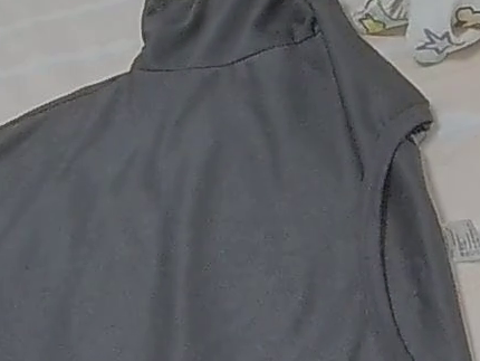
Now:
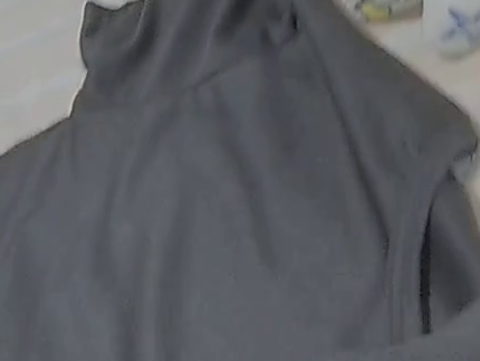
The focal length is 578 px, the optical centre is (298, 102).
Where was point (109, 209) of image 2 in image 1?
[158, 143]
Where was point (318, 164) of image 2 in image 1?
[320, 125]
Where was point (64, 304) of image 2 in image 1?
[116, 206]
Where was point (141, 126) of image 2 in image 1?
[187, 87]
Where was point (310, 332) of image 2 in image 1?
[303, 230]
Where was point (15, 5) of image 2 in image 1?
out of view
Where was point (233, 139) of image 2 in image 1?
[259, 102]
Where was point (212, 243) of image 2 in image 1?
[237, 170]
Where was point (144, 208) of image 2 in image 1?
[186, 144]
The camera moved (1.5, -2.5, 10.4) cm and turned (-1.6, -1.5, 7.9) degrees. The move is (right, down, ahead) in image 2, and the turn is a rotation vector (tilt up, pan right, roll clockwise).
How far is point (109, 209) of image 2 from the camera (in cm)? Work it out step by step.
In image 1: (158, 143)
Lens distortion: too large to triangulate
Depth ≈ 28.0 cm
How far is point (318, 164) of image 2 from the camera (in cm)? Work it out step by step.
In image 1: (320, 125)
Lens distortion: small
Without the rotation = (320, 125) rotated by (1.6, 1.5, -7.9) degrees = (337, 105)
Disparity in y = 105 - 164 = -59 px
Pixels from centre = 105 - 102 = 3 px
Depth = (focal length · move down - pixels from centre · move ahead) / disparity = (578 · (-2.5) - 3 · 10.4) / (-59) = (-1445 - 31.2) / (-59) = -1476.2 / (-59) = 25.0 cm
